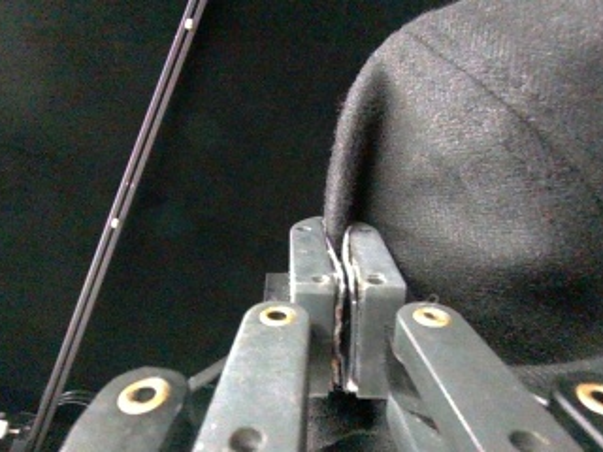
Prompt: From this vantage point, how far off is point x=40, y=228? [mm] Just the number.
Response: 1018

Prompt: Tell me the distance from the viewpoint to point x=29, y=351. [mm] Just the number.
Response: 1100

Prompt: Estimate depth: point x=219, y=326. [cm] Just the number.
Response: 124.7

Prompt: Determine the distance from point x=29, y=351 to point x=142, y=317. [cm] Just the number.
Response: 30.5

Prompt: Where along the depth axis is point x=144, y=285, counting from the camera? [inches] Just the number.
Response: 44.9

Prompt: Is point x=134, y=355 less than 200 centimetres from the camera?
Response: Yes

